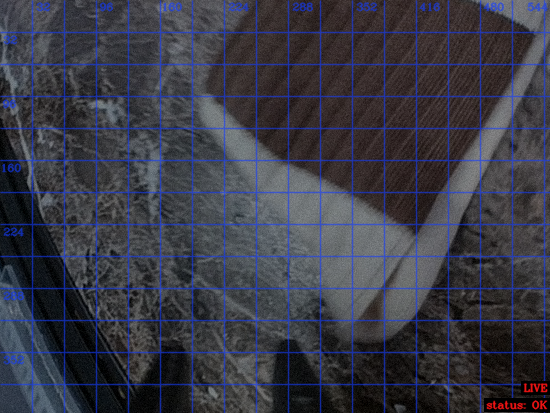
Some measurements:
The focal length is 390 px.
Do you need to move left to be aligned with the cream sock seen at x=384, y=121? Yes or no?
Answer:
No
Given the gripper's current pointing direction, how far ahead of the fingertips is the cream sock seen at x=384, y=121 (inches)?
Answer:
About 1.7 inches
